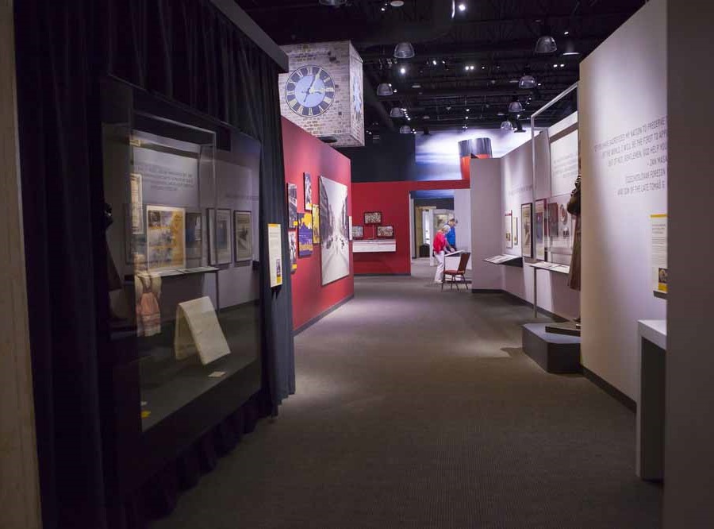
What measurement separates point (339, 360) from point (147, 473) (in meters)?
3.81

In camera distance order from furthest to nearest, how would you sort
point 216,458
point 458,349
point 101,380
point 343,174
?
point 343,174 > point 458,349 > point 216,458 > point 101,380

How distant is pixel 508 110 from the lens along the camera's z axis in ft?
62.5

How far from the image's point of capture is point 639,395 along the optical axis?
3.30m

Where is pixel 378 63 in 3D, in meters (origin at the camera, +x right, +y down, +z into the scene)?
(0.55, -5.03, 14.82)

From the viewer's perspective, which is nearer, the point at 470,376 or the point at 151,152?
the point at 151,152

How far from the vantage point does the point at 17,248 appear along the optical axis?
211 centimetres

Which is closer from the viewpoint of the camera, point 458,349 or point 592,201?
point 592,201

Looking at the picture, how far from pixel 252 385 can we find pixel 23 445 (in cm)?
197

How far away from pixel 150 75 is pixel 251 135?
1209 mm

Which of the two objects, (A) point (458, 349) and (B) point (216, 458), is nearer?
(B) point (216, 458)

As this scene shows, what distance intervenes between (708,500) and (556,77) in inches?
661

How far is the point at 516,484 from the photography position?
3.28 metres

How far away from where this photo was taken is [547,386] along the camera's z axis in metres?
5.29

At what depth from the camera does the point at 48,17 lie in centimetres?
224

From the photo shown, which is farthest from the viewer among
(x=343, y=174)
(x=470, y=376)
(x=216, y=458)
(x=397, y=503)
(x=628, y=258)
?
(x=343, y=174)

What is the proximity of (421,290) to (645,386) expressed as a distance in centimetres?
1026

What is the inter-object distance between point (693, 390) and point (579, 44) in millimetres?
12166

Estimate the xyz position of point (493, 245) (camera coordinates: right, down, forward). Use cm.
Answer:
(295, -40, 1277)

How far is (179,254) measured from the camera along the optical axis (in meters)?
3.19

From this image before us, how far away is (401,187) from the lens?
17.4 metres

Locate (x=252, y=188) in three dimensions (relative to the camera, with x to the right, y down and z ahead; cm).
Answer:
(-72, -52, 408)

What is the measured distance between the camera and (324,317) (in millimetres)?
9625
